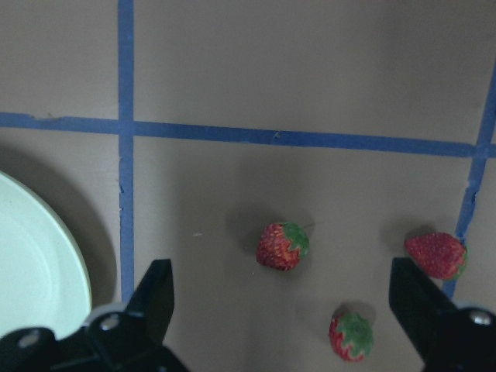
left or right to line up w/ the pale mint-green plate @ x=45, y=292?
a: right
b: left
b: left
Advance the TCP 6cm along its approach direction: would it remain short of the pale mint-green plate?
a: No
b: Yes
b: Yes
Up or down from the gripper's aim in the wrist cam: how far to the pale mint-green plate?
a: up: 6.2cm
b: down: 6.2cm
b: down: 6.2cm
